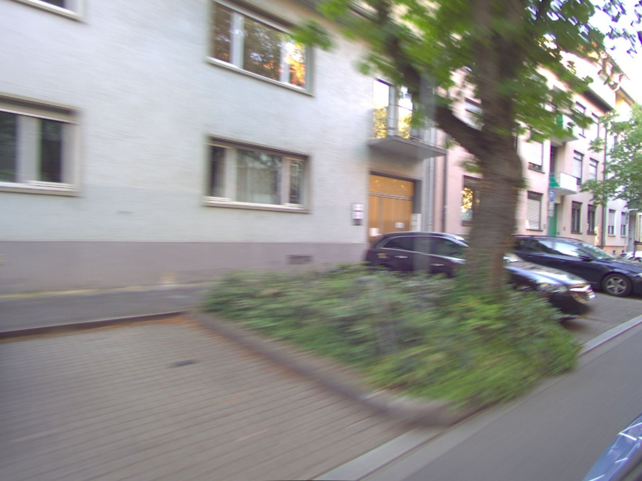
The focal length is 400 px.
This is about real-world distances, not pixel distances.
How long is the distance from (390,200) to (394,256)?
505 centimetres

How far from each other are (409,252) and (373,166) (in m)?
4.67

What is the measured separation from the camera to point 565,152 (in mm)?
23590

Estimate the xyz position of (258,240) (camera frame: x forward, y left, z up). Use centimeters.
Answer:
(975, 154, 0)

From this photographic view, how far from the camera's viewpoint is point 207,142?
29.5 feet

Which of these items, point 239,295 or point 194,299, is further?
point 194,299

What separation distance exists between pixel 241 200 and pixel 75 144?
3.66 metres

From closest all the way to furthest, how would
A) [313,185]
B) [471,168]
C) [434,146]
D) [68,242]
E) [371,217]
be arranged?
[434,146] < [471,168] < [68,242] < [313,185] < [371,217]

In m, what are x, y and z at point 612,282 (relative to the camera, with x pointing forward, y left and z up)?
(11.35, -8.17, -1.14)

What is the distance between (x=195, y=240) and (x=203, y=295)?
2498mm

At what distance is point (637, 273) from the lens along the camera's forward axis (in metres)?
10.8

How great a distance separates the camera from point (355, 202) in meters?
12.0

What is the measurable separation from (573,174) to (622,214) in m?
13.6

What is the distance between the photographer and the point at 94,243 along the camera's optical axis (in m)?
7.37

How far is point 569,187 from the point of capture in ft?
71.7

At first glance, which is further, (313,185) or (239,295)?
(313,185)

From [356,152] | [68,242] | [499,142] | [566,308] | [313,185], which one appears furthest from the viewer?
[356,152]

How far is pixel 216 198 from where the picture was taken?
923 centimetres

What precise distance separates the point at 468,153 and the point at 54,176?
6.99 meters

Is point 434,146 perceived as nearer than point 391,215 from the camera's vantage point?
Yes

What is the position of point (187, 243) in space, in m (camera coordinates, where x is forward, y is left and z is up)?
(8.57, 2.88, -0.05)

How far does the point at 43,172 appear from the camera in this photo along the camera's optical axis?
36.0 feet

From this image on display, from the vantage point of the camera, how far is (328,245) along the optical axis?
11310 millimetres
